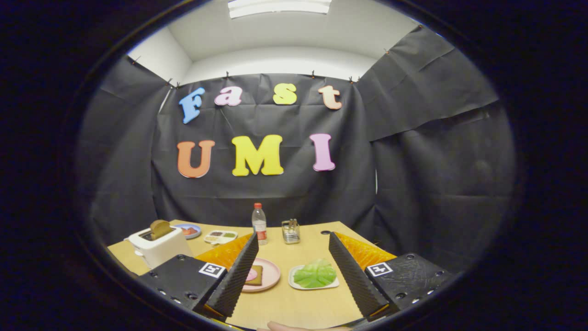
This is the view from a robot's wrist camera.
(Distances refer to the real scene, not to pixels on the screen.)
Based on this photo, what's the distance between the point at (x=238, y=72) and the point at (x=324, y=207)?
Around 1.598 m.
Based on this photo, what's the distance between the point at (x=418, y=169) and the point at (x=317, y=75)?
Around 1.260 m.
Based on this photo, what's the distance between the point at (x=235, y=91) and the point at (x=347, y=130)?
Around 1.014 m.
